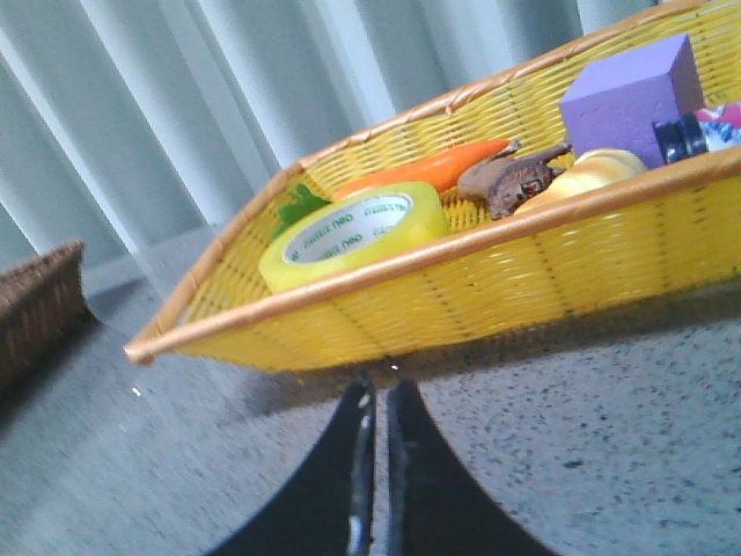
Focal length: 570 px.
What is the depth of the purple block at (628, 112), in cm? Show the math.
Real size ≈ 7.9 cm
Edge pixels: (568, 132), (701, 90)
Apparent size = √((701 - 568)² + (132 - 90)²) = 139 px
Distance = focal length × real size / apparent size = 570 × 7.9 / 139 = 32.4 cm
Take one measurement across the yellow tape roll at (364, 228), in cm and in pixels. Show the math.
Real size ≈ 10.9 cm
Edge pixels: (258, 265), (439, 202)
Apparent size = √((439 - 258)² + (265 - 202)²) = 192 px
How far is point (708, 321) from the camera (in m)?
0.226
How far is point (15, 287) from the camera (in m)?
0.627
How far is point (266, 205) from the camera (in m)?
0.448
